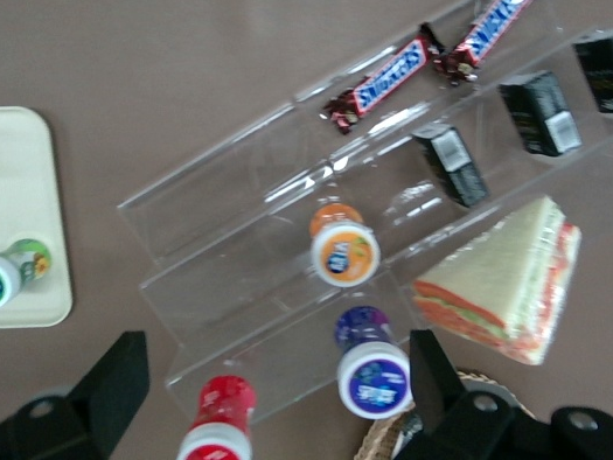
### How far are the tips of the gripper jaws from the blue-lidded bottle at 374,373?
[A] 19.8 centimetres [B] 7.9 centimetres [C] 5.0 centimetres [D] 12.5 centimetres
A

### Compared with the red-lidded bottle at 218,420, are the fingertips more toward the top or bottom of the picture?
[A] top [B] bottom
A

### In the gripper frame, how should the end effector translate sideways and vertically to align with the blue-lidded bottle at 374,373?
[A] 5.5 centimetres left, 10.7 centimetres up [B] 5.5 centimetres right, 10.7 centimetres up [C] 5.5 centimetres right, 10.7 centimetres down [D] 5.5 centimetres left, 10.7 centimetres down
C

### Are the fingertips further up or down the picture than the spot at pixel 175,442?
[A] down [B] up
B

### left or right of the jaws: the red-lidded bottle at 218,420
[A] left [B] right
A

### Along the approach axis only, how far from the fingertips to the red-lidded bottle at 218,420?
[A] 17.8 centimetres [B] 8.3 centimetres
A

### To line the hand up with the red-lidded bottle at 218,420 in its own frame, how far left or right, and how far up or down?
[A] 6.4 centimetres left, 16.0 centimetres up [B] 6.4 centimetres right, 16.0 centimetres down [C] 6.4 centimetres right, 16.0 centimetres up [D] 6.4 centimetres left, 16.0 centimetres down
D

